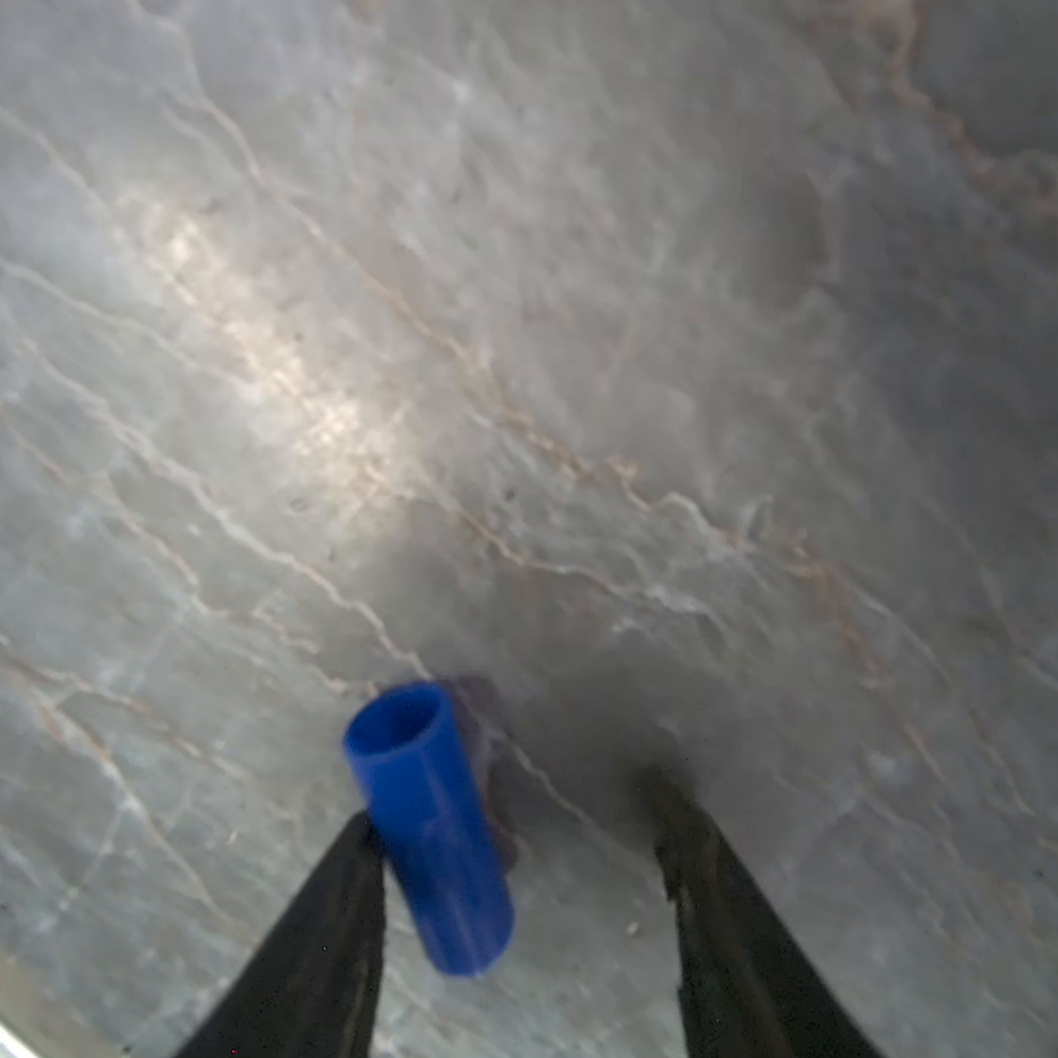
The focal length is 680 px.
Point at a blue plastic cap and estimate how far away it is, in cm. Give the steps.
Pixel: (435, 827)
Edge pixels: (388, 690), (476, 974)
Size in pixels = √((476 − 388)² + (974 − 690)²) = 297 px
True size ≈ 3.9 cm
Distance = focal length × true size ÷ size in pixels = 680 × 3.9 ÷ 297 = 8.9 cm
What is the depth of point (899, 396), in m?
0.078
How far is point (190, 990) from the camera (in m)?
0.109
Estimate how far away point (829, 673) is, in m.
0.088
